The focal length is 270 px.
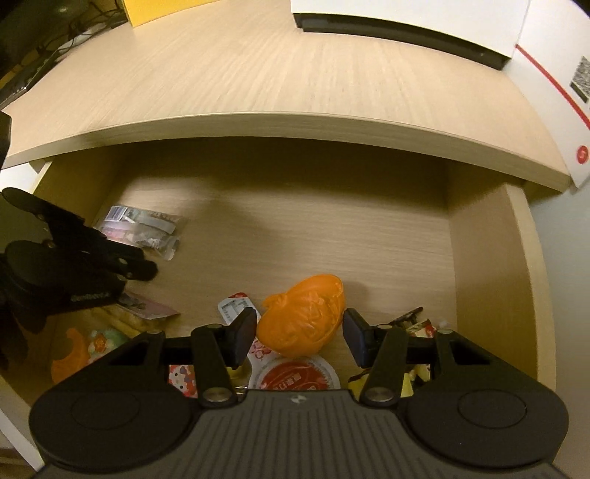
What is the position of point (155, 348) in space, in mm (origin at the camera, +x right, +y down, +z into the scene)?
(-47, 29, 75)

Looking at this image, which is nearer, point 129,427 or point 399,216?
point 129,427

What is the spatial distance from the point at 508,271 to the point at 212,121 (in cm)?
17.4

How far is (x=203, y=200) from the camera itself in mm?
245

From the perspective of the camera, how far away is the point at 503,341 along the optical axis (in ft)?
0.395

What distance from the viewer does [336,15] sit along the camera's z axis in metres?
0.158

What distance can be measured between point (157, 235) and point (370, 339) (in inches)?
8.49

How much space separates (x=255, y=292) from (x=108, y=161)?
0.247 meters

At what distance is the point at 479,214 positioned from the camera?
0.527ft

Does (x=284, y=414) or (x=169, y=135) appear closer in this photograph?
(x=284, y=414)

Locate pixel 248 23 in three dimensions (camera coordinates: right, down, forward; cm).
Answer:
(-5.8, -22.5, 19.9)

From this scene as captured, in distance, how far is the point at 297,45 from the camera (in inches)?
6.34

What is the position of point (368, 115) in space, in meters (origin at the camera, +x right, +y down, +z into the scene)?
(0.028, -0.067, 0.120)

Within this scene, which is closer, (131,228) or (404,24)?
(404,24)

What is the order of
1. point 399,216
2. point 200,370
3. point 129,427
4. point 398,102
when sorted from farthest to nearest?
point 399,216 → point 398,102 → point 200,370 → point 129,427

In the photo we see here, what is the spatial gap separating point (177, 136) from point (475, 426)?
172 millimetres

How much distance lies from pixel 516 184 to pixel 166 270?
26.6 cm

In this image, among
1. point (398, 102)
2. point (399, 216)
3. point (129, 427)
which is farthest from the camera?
point (399, 216)

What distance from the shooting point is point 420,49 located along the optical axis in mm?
164

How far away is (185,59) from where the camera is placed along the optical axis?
164 mm

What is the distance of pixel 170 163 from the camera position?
269 mm

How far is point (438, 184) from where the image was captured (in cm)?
24.4

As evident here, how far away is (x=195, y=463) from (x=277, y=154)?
0.268m
